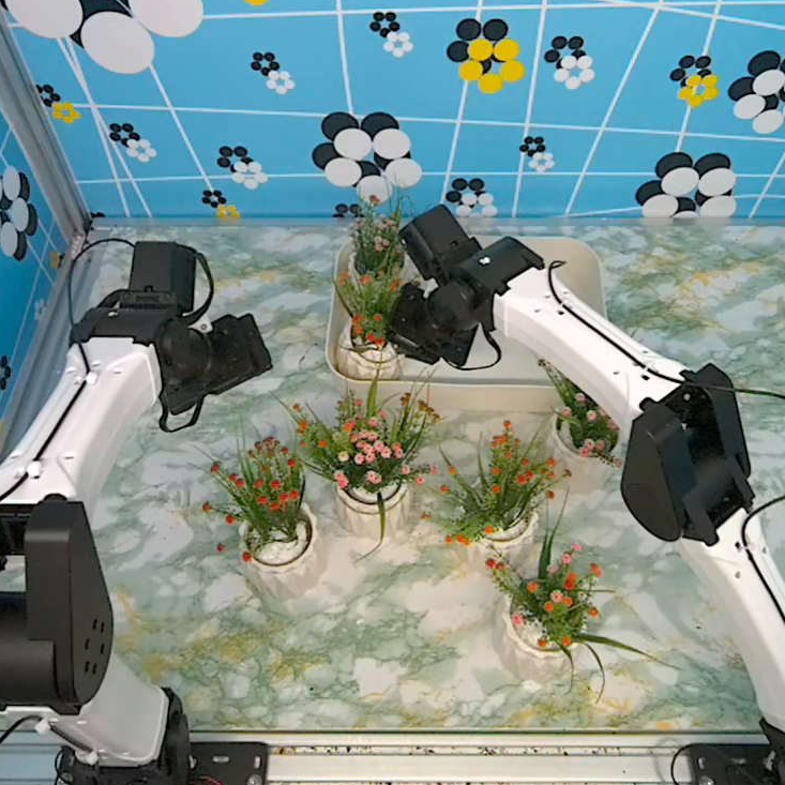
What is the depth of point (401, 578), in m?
0.889
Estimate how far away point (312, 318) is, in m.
1.127
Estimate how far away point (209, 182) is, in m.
1.215
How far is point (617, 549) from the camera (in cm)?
90.8
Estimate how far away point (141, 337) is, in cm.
61.6
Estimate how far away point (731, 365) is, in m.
1.063
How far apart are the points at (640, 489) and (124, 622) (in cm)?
57.6
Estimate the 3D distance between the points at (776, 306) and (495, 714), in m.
0.681
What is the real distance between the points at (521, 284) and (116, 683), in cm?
45.7
